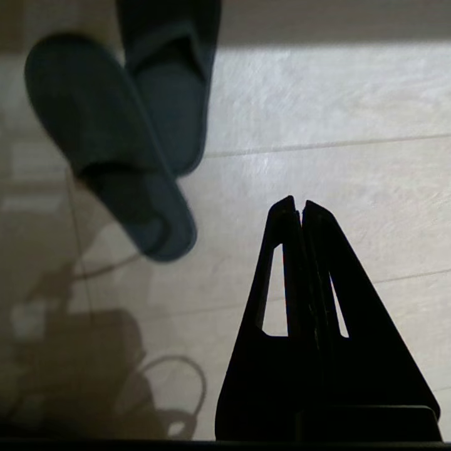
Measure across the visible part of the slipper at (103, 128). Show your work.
Physical size ~ 27.6 cm
Edge pixels: (45, 38), (184, 254)
Size in the image = sqrt((184 - 45)**2 + (254 - 38)**2) = 257 px
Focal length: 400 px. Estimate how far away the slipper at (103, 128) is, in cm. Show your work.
Depth = focal length * physical size / size in the image = 400 * 27.6 / 257 = 43.0 cm
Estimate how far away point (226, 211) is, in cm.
51.3
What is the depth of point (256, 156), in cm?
50.8
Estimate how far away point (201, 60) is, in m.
0.454
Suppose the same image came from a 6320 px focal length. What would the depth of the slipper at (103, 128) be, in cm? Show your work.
Depth = focal length * physical size / size in the image = 6320 * 27.6 / 257 = 678.7 cm
